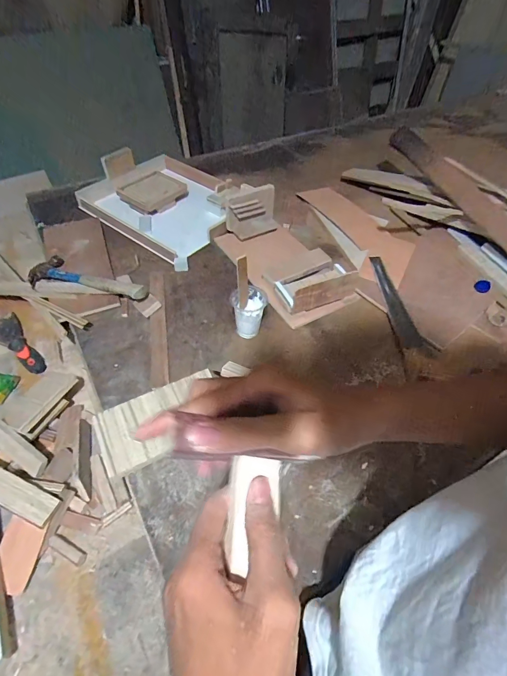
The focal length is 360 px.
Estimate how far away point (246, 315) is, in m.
0.68
